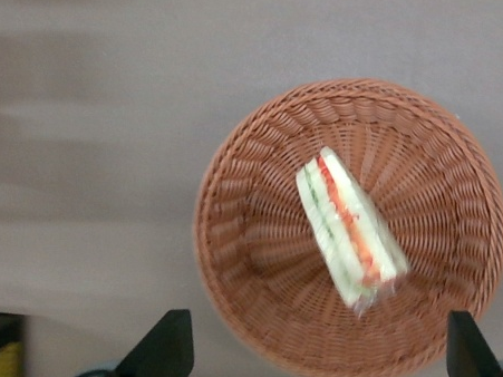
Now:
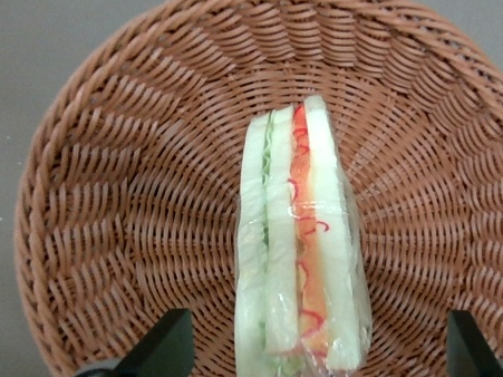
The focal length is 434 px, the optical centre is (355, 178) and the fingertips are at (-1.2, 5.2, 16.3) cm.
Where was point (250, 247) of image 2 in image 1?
[324, 241]
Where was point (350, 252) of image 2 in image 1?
[375, 224]
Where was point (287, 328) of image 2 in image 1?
[357, 271]
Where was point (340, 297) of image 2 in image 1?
[376, 247]
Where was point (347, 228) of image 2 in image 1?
[368, 213]
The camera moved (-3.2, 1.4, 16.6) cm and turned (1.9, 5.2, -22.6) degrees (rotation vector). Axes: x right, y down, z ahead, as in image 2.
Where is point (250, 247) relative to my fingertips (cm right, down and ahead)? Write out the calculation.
In image 1: (324, 241)
Lens distortion: small, but there's too little parallax to triangulate reliably
Depth ≈ 19.3 cm
Right of the camera = (x − centre x) × depth / focal length = (250 − 355) × 19.3 / 434 = -4.7 cm
Down from the camera = (y − centre y) × depth / focal length = (247 − 178) × 19.3 / 434 = 3.1 cm
From the fingertips = (right, down, depth) − fingertips = (-4.7, 3.1, 19.3) − (-1.2, 5.2, 16.3) = (-3.5, -2.1, 3.0) cm
Would the fingertips close on that exact spot? no
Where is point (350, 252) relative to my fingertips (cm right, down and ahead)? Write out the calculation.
In image 1: (375, 224)
Lens distortion: small
Without the rotation = (375, 224) rotated by (-1.9, -5.2, 22.6) degrees = (314, 235)
Disparity in x = 314 − 350 = -36 px
Pixels from centre = 314 − 355 = -41 px
Depth = (focal length × move right − pixels from centre × move ahead) / disparity = (434 × (-3.2) − (-41) × 16.6) / (-36) = (-1388.8 − (-680.6)) / (-36) = -708.2 / (-36) = 19.7 cm
Right of the camera = (x − centre x) × depth / focal length = (350 − 355) × 19.7 / 434 = -0.2 cm
Down from the camera = (y − centre y) × depth / focal length = (252 − 178) × 19.7 / 434 = 3.4 cm
From the fingertips = (right, down, depth) − fingertips = (-0.2, 3.4, 19.7) − (-1.2, 5.2, 16.3) = (1.0, -1.8, 3.4) cm
Would the fingertips close on that exact spot? no
